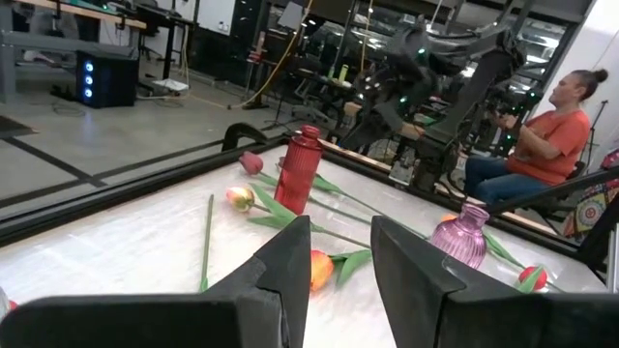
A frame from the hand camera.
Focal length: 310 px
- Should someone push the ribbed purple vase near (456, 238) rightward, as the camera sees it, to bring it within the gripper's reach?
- No
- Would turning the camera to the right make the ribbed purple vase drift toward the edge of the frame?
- No
